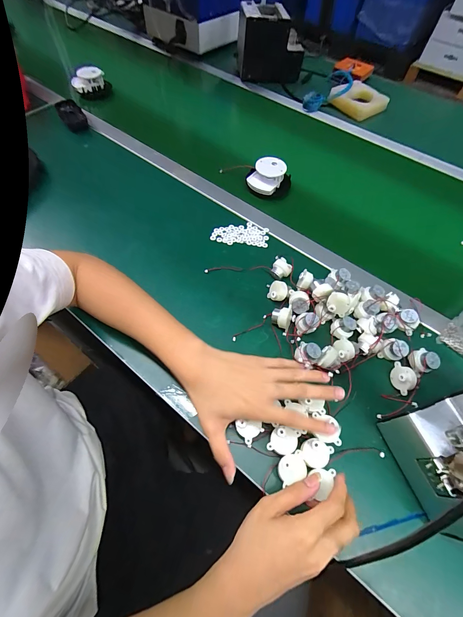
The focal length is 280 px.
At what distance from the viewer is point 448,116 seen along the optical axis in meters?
0.804

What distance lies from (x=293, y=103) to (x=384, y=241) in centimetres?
51.4

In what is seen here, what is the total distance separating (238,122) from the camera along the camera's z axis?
0.952 m

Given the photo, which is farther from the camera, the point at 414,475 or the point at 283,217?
the point at 283,217

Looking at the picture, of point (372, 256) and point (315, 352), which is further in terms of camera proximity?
point (372, 256)

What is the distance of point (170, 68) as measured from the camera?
98.3 cm

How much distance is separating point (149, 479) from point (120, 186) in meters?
0.571

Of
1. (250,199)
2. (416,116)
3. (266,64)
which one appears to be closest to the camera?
(250,199)

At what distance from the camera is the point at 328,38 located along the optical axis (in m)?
2.014

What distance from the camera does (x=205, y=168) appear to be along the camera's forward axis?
65.0 centimetres

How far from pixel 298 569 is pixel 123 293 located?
35.8 cm

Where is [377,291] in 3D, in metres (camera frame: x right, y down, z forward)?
(0.238, -0.028, 0.458)

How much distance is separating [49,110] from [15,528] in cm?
86.2

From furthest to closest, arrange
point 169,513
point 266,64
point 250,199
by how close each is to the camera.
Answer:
point 266,64 → point 250,199 → point 169,513

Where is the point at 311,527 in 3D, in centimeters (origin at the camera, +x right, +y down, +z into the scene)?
(7.7, 21.1, 27.1)

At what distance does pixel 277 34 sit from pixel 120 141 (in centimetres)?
58.8

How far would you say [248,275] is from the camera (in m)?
0.494

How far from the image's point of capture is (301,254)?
0.526 meters

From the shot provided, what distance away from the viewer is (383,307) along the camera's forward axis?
0.451m

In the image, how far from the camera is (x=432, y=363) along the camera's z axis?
1.307 feet

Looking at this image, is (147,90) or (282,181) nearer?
(282,181)

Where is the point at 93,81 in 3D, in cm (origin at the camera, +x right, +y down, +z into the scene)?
(-37.4, -61.6, 76.1)

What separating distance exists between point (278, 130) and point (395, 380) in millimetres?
827
